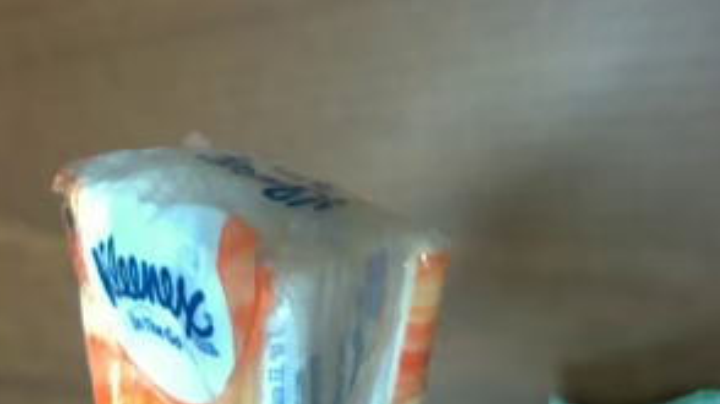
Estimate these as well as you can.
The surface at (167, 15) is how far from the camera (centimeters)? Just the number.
33.2

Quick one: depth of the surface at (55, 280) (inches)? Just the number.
13.8

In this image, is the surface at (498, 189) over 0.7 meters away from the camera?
no

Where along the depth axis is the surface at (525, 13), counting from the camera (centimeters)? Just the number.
29.8

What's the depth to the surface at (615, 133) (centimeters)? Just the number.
29.3

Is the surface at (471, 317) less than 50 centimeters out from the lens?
yes

